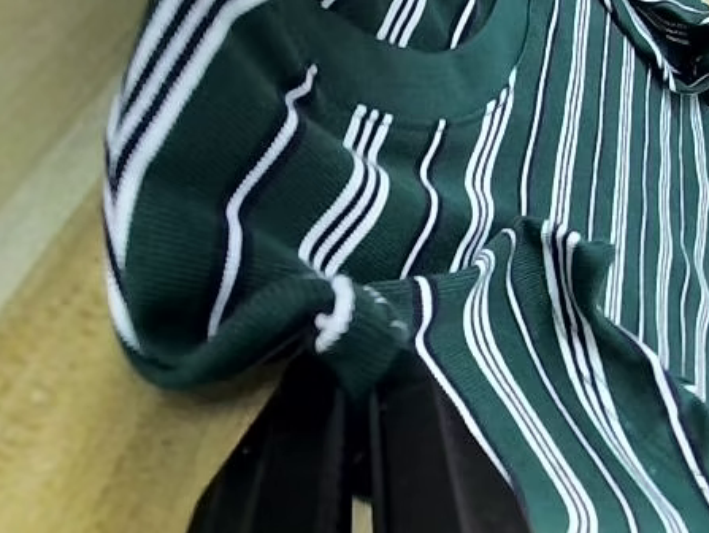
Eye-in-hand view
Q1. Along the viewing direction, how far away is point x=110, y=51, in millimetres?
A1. 87 millimetres.

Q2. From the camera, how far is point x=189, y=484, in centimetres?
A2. 8 centimetres.

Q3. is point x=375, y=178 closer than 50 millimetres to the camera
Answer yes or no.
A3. No.

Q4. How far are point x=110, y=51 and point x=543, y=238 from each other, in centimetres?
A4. 12 centimetres.

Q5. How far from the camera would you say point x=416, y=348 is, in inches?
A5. 4 inches.

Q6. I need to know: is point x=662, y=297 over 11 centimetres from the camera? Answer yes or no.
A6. Yes.

